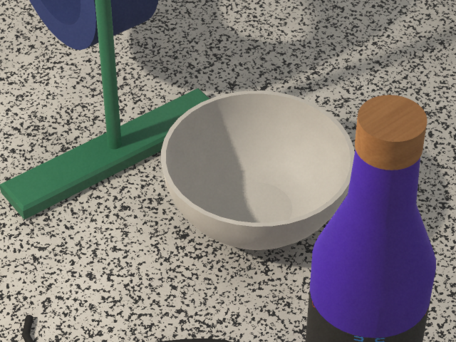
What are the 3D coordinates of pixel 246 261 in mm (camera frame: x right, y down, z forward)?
(11, 57, 795)

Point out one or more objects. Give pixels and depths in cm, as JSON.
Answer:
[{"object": "bowl", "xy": [257, 168], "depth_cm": 84.5}]

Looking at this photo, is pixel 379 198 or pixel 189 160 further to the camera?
pixel 189 160

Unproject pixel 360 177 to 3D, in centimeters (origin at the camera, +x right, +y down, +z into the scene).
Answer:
(5.9, 0.3, 56.3)

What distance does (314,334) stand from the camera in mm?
636

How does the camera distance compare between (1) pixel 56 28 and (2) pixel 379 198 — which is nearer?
(2) pixel 379 198

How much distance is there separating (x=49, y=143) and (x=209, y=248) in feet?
0.48

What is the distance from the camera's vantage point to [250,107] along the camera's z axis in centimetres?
83.6

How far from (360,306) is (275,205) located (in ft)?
0.77

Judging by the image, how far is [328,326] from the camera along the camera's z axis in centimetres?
61.8

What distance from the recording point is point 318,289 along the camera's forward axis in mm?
612

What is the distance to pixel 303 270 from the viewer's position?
2.594 ft

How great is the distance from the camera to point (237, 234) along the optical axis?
75.4 cm

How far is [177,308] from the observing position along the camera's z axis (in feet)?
2.52

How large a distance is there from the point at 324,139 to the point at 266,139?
42 millimetres

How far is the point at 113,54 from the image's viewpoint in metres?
0.80

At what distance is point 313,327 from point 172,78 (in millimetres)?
331

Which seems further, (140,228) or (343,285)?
(140,228)
